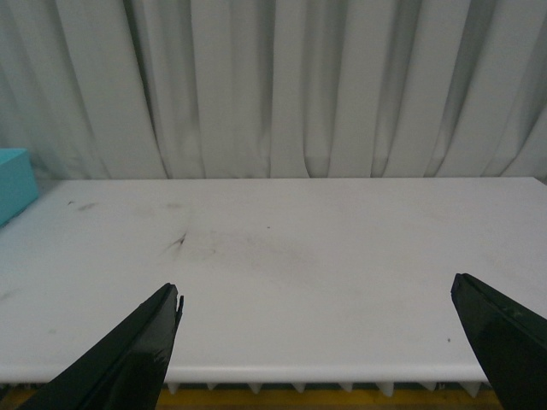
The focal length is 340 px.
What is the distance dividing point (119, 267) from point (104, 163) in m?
0.280

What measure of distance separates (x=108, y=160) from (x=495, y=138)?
0.756m

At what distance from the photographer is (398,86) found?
0.623m

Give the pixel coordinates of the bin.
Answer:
(13,184)

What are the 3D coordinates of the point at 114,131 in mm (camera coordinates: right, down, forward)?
(-302, -149, 643)

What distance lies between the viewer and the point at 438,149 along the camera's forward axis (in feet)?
2.223

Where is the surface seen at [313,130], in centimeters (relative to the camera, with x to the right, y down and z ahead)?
(7.6, -15.3, 66.2)

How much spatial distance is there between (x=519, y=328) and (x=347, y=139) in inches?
23.83

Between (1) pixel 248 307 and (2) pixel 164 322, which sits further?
(1) pixel 248 307

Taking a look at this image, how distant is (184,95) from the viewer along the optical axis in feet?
2.055

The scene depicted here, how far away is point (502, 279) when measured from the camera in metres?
0.478

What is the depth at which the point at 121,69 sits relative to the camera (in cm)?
58.4

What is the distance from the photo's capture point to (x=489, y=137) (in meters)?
0.647

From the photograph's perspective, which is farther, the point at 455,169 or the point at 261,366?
the point at 455,169

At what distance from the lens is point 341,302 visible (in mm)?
445

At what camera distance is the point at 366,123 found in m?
0.633

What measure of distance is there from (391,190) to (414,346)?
368 millimetres

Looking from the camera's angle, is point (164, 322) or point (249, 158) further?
point (249, 158)
